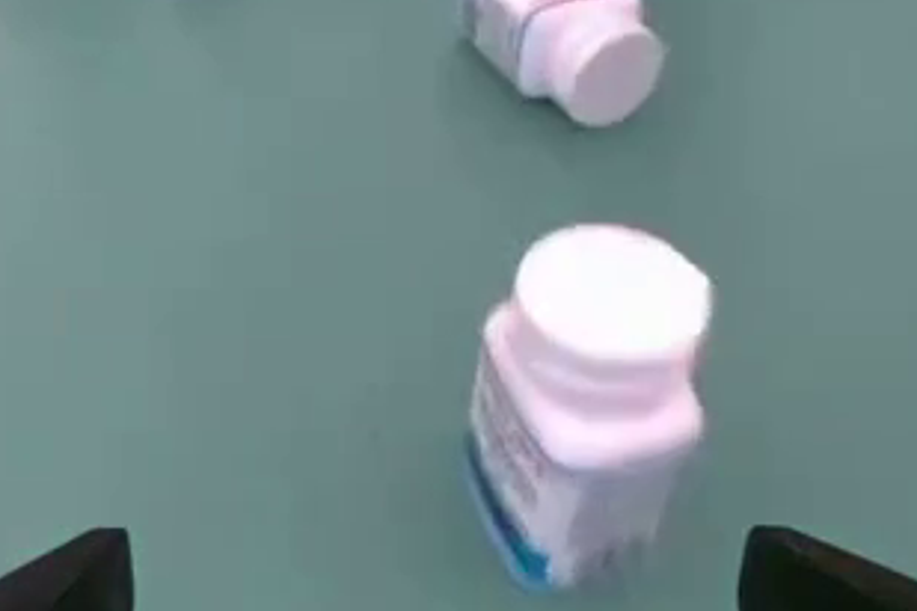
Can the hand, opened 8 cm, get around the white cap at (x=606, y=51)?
Yes.

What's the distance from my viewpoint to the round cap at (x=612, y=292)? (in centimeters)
Roughly 19.2 cm.

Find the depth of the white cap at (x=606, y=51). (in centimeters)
Roughly 33.8 cm.

